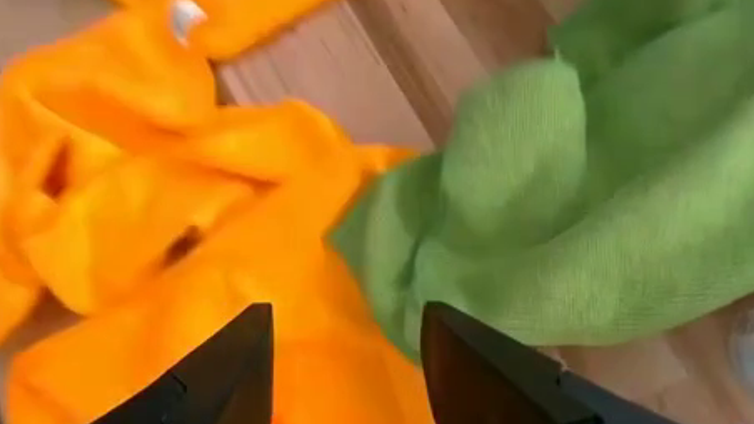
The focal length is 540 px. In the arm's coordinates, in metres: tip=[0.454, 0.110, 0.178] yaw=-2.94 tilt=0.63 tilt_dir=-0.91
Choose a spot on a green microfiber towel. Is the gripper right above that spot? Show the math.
Green microfiber towel: pixel (614, 204)
Spot straight below the gripper: (425, 334)
Offset right in the picture: about 0.079 m
Offset up in the picture: about 0.052 m
Picture right, in the arm's axes = (cos(yaw), sin(yaw)) = (cos(-2.94), sin(-2.94)) = (-0.980, -0.200)
Picture up, in the arm's axes = (-sin(yaw), cos(yaw)) = (0.200, -0.980)
Move = offset right * picture right + offset up * picture up = 0.079 * (-0.980, -0.200) + 0.052 * (0.200, -0.980) = (-0.067, -0.067) m
Goal = tip + move = (0.454, 0.110) + (-0.067, -0.067) = (0.387, 0.043) m
Length of the move = sqrt((-0.067)^2 + (-0.067)^2) = 0.095 m
Lined up (within 0.02 m)? 0.095 >= 0.02, so no
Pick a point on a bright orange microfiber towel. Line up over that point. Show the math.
Bright orange microfiber towel: pixel (154, 204)
Spot straight below the gripper: (425, 334)
Offset right in the picture: about -0.152 m
Offset up in the picture: about 0.075 m
Picture right, in the arm's axes = (cos(yaw), sin(yaw)) = (cos(-2.94), sin(-2.94)) = (-0.980, -0.200)
Picture up, in the arm's axes = (-sin(yaw), cos(yaw)) = (0.200, -0.980)
Move = offset right * picture right + offset up * picture up = -0.152 * (-0.980, -0.200) + 0.075 * (0.200, -0.980) = (0.164, -0.043) m
Goal = tip + move = (0.454, 0.110) + (0.164, -0.043) = (0.618, 0.067) m
Length of the move = sqrt(0.164^2 + (-0.043)^2) = 0.170 m
Already lined up (within 0.02 m)? 0.170 >= 0.02, so no
